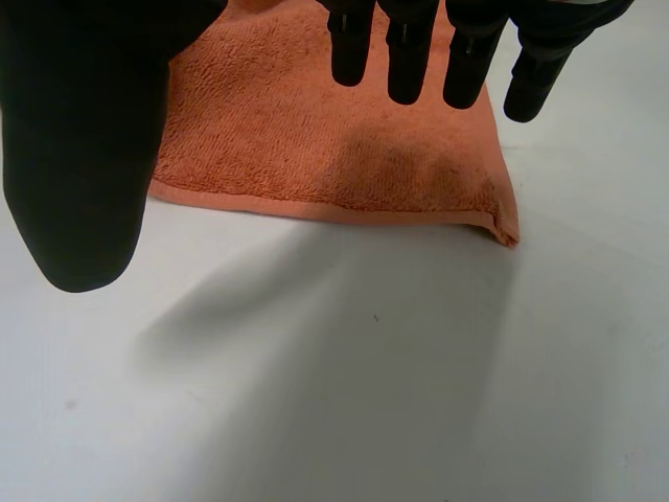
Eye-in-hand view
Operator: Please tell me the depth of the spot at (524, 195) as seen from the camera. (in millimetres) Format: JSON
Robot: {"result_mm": 202}
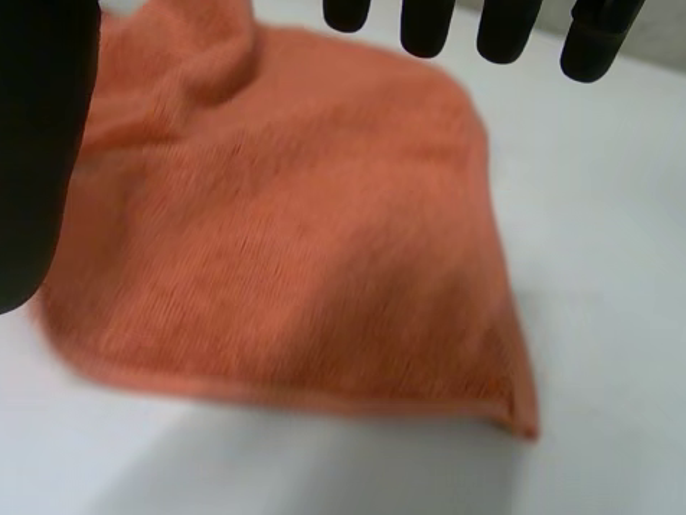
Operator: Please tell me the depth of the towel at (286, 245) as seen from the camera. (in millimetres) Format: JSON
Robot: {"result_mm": 261}
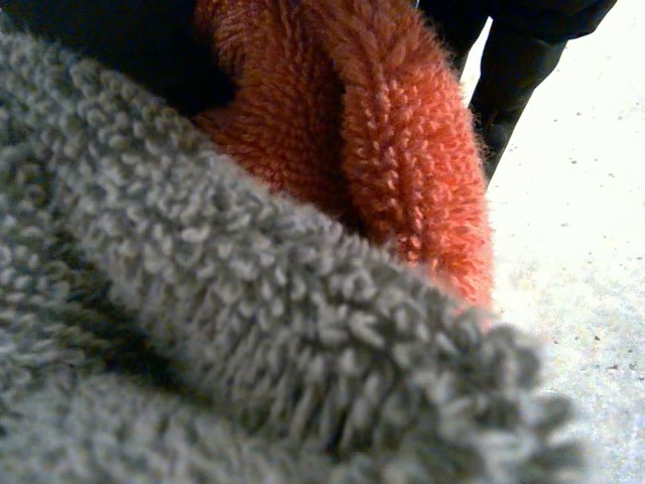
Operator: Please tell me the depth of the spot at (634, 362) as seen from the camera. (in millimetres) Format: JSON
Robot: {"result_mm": 485}
